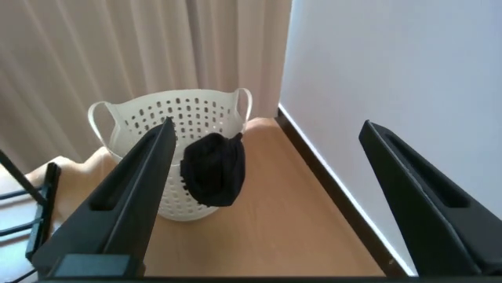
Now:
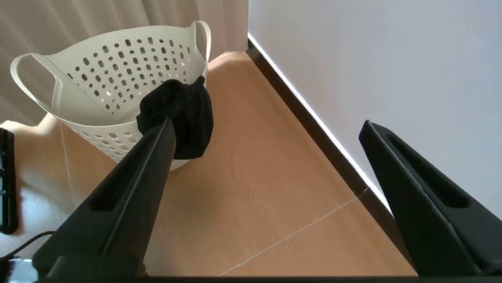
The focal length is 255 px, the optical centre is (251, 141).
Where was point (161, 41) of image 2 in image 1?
[205, 102]
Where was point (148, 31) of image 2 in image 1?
[196, 93]
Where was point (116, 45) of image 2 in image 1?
[168, 101]
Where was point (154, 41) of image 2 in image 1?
[200, 101]
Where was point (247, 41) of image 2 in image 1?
[277, 109]
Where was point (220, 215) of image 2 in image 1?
[239, 271]
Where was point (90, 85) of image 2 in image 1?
[139, 132]
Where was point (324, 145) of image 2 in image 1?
[346, 211]
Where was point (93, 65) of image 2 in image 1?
[146, 116]
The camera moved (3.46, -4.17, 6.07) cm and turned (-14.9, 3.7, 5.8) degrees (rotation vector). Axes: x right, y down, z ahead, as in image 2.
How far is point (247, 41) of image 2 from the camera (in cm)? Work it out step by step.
Same point in image 1: (277, 109)
Lens distortion: small
Without the rotation = (277, 109) rotated by (14.9, -3.7, -5.8) degrees = (255, 36)
Parallax in x = 255 − 247 = 8 px, too small to triangulate
Depth ≈ 113.1 cm
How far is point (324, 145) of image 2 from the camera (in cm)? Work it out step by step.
Same point in image 1: (346, 211)
Lens distortion: small
Without the rotation = (346, 211) rotated by (14.9, -3.7, -5.8) degrees = (328, 134)
Parallax in y = 134 − 145 = -11 px
Pixels from centre = 134 − 141 = -7 px
Depth = (focal length × move down − pixels from centre × move ahead) ÷ parallax = (255 × (-4.17) − (-7) × 6.07) ÷ (-11) = (-1063.35 − (-42.49)) ÷ (-11) = -1020.86 ÷ (-11) = 92.8 cm
